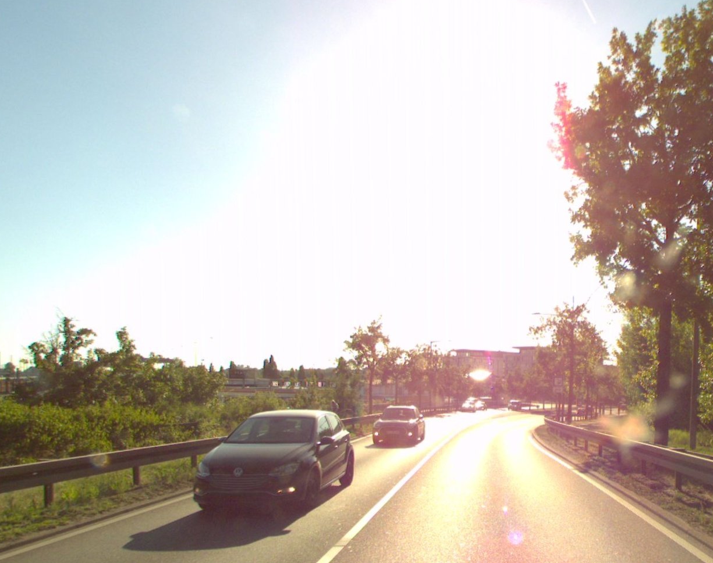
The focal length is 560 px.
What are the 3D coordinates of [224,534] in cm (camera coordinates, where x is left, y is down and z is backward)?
(155, 298, -686)

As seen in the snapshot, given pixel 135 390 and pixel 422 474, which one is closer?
pixel 422 474

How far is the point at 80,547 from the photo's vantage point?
21.9 ft

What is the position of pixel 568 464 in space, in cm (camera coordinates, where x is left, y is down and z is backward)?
(-507, 424, -1240)

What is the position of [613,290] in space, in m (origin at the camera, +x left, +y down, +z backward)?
(-5.64, 0.08, -11.74)

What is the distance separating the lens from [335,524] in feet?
23.3

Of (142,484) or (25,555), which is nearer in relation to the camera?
(25,555)

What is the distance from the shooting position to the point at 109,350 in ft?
68.7

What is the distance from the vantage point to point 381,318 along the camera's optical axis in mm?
37501

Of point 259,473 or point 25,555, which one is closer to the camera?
point 25,555

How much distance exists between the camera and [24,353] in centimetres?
2038

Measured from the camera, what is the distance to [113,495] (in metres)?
9.26

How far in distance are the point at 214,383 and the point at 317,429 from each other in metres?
16.9

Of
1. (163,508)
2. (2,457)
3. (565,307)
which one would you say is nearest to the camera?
(163,508)

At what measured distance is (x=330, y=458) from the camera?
362 inches

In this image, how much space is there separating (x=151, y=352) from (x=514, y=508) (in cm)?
1927

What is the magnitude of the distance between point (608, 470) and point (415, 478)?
4018 mm

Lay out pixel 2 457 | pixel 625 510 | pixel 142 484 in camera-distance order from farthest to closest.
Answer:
pixel 2 457
pixel 142 484
pixel 625 510

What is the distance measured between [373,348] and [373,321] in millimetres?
2860

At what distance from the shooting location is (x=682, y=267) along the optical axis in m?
10.9

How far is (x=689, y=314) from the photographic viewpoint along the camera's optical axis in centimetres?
1083

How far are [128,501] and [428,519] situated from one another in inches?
189

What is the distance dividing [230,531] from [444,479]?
507cm
